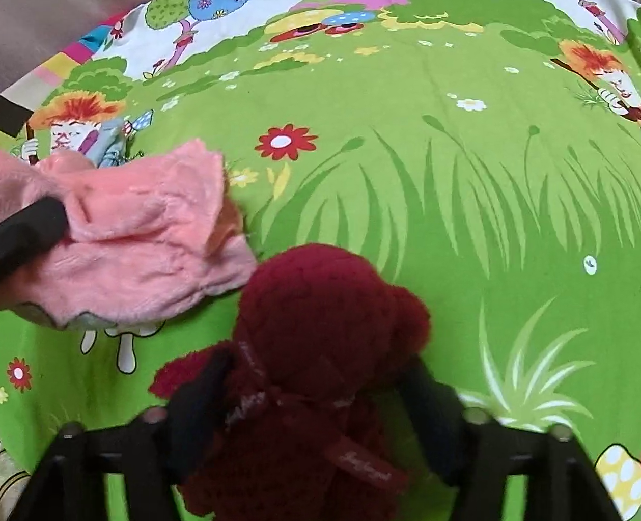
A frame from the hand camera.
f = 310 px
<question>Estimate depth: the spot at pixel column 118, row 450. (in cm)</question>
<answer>Approximately 5.9 cm</answer>
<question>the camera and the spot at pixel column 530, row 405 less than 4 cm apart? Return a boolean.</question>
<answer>False</answer>
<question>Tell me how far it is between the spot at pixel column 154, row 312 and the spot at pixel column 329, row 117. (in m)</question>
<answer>Approximately 0.155 m</answer>
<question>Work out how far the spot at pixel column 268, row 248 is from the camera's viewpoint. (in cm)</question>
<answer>Approximately 15.7 cm</answer>
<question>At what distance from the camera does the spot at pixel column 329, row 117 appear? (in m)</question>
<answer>Approximately 0.189 m</answer>
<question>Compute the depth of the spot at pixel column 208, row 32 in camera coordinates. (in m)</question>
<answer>Approximately 0.321 m</answer>
